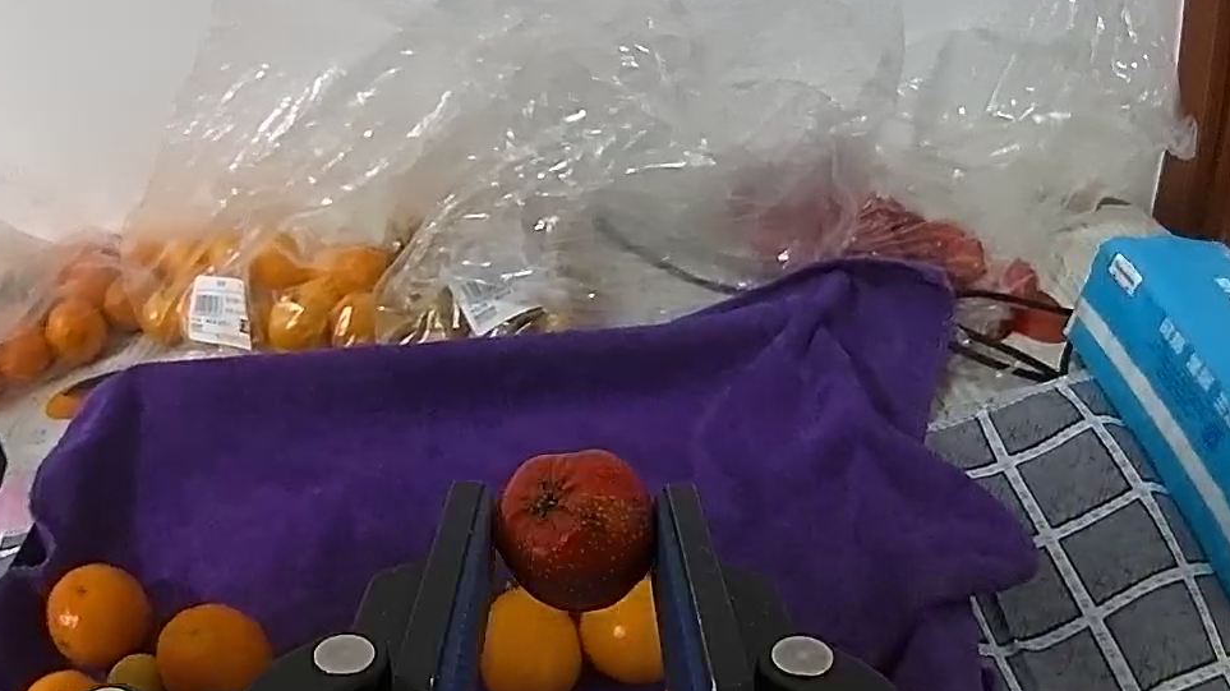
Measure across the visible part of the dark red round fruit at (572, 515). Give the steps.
True size ~ 2.4 cm
Opposite edges: (570, 452), (577, 611)
Apparent size = sqrt((577 - 570)**2 + (611 - 452)**2) = 159 px
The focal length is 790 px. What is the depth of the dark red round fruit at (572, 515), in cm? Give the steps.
Depth = focal length * true size / apparent size = 790 * 2.4 / 159 = 11.9 cm
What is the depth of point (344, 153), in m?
0.395
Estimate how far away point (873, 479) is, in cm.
24.1
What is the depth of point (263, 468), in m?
0.322
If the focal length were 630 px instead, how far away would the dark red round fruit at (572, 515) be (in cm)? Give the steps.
Depth = focal length * true size / apparent size = 630 * 2.4 / 159 = 9.5 cm
